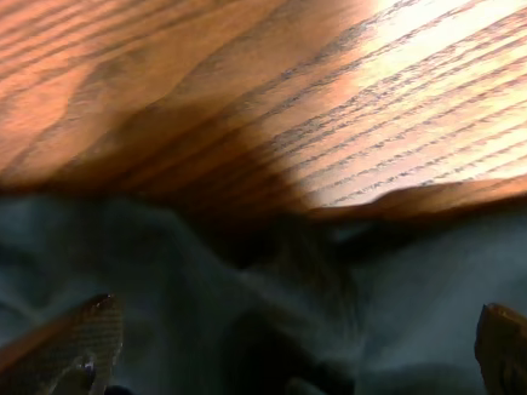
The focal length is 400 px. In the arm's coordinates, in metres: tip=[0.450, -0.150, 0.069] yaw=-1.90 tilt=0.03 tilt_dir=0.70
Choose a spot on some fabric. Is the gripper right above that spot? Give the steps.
Fabric: pixel (339, 315)
Going straight down, the gripper lands at: (305, 185)
Gap right in the image ≈ 0.015 m
Gap up in the image ≈ -0.051 m
Image right, in the arm's axes = (cos(yaw), sin(yaw)) = (cos(-1.90), sin(-1.90)) = (-0.323, -0.946)
Image up, in the arm's axes = (-sin(yaw), cos(yaw)) = (0.946, -0.323)
Move = gap right × image right + gap up × image up = 0.015 × (-0.323, -0.946) + (-0.051) × (0.946, -0.323) = (-0.053, 0.002) m
Target = tip + move = (0.450, -0.150) + (-0.053, 0.002) = (0.397, -0.148) m
Distance to move = √((-0.053)² + 0.002²) = 0.053 m
Lined up (within 0.02 m)? 0.053 ≥ 0.02, so no
